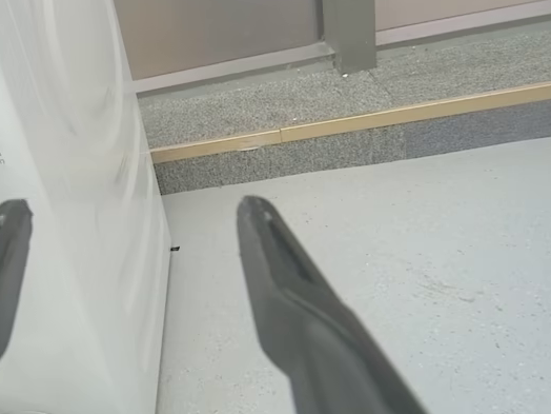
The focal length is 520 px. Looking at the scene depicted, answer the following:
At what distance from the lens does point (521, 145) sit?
119.5cm

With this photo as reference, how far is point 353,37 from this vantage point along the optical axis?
1.293 m

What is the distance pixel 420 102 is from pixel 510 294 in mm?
444

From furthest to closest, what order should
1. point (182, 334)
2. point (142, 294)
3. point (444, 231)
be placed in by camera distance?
point (444, 231)
point (182, 334)
point (142, 294)

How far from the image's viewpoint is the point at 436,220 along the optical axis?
1022mm

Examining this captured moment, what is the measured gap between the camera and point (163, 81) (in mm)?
1350

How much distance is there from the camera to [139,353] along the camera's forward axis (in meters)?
0.641

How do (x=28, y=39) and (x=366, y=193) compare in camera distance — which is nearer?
(x=28, y=39)

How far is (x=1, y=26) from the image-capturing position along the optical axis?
1.151ft

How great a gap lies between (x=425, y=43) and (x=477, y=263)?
2.282 ft

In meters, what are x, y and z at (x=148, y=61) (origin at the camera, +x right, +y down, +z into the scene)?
(-0.337, -0.393, 1.362)

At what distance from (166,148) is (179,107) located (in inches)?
8.08

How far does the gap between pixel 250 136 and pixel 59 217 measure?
0.732m

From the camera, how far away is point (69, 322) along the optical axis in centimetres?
48.3

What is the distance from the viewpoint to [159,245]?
2.781ft

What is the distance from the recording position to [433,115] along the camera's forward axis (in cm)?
115.6

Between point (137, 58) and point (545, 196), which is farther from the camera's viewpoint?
point (137, 58)

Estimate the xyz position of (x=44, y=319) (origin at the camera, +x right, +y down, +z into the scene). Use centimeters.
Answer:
(-21.7, 11.1, 47.7)

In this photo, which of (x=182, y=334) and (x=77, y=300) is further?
(x=182, y=334)

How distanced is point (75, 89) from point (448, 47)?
3.617 feet

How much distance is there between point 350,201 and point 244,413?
502mm

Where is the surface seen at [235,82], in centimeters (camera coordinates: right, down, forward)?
(-10.2, -32.0, 135.3)

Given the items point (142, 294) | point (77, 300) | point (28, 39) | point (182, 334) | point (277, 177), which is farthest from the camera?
point (277, 177)
